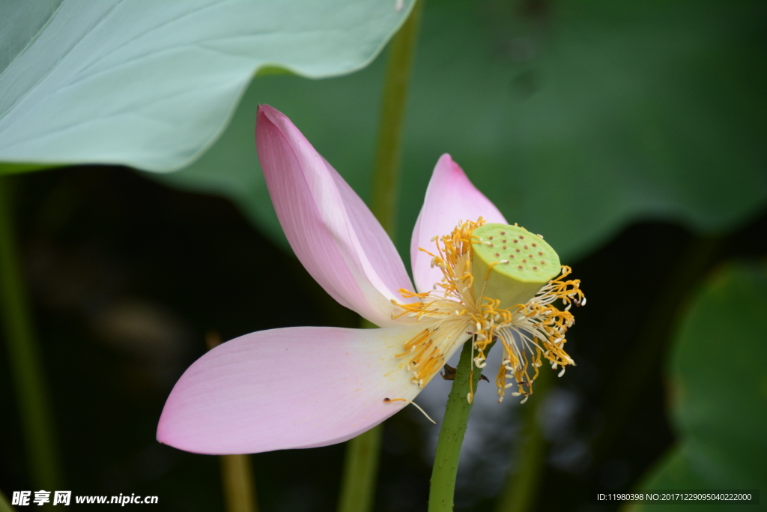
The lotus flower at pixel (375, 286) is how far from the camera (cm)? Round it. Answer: Maybe 31 centimetres.
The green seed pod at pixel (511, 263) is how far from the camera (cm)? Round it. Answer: Maybe 30 centimetres.
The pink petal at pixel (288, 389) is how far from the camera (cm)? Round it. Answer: Maybe 29 centimetres.
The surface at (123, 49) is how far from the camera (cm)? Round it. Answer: Maybe 31 centimetres.
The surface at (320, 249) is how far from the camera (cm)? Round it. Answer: Maybe 30 centimetres.
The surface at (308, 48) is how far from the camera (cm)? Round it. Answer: Maybe 31 centimetres.
